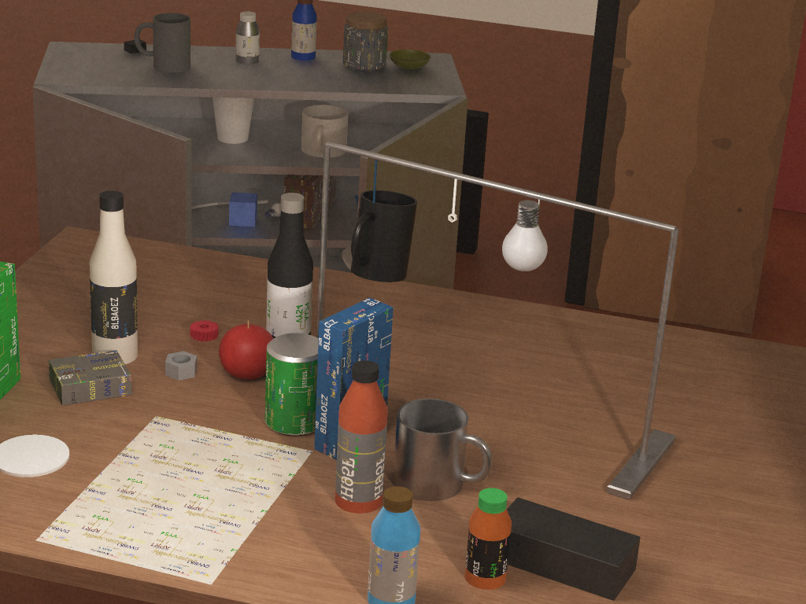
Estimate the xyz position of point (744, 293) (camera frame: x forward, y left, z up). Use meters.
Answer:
(3.917, -0.819, 0.020)

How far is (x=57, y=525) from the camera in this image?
1814 millimetres

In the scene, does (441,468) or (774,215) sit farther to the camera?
(774,215)

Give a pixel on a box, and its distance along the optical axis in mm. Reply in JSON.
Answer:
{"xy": [571, 549], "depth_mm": 1751}

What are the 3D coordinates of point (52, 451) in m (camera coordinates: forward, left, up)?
(1.947, 0.418, -0.178)

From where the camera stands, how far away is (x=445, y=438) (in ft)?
6.13

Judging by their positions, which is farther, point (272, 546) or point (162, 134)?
point (162, 134)

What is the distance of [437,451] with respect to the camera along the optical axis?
1873 millimetres

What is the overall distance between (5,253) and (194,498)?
7.906 feet

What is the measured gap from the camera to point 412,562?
1.69 metres

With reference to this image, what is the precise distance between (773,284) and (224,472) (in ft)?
8.51

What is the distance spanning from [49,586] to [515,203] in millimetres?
2131

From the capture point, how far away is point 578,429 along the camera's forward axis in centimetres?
207.4

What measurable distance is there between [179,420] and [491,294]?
2.11 metres

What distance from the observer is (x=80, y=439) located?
6.505 ft

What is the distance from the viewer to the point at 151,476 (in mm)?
1915

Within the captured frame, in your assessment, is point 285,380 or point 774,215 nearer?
point 285,380

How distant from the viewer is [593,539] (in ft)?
5.80
